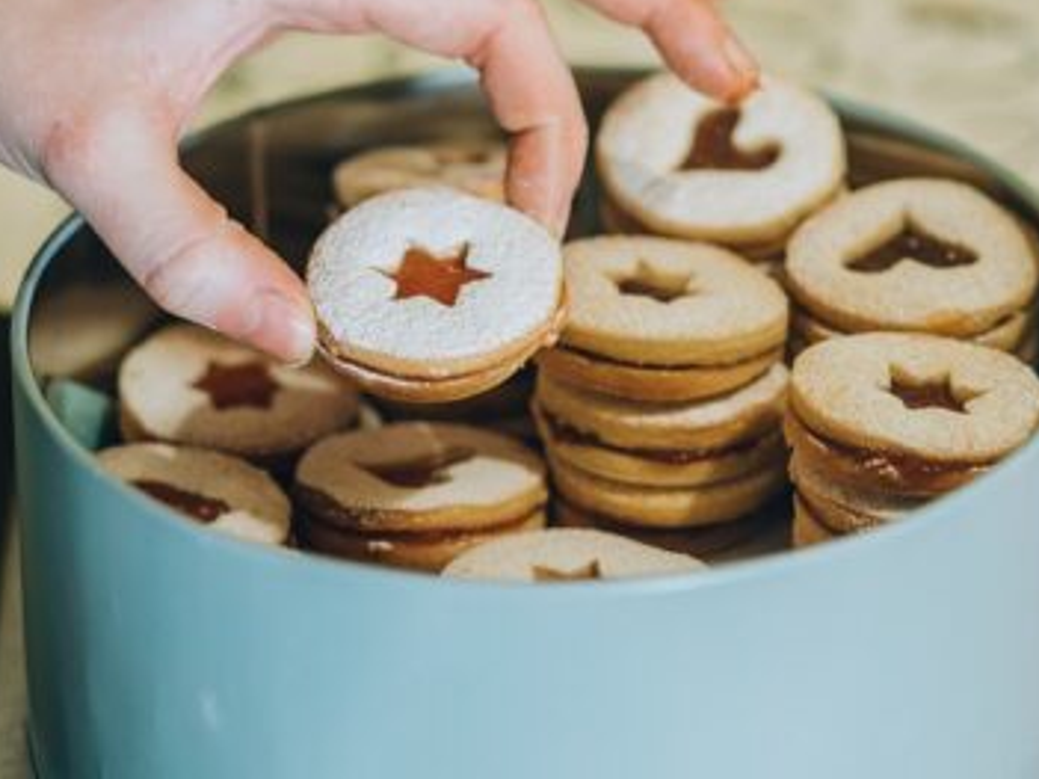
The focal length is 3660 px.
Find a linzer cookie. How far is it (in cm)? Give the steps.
Position in the image: (569, 558)
Edges: (445, 567), (700, 561)
Span in the image = sqrt((700 - 445)^2 + (567 - 561)^2) = 255 px
True span: about 4.6 cm
Distance from the camera = focal length * true span / span in the image = 3660 * 4.6 / 255 = 66.0 cm
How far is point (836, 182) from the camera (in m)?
0.75
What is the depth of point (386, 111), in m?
0.76
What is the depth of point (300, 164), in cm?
75.3
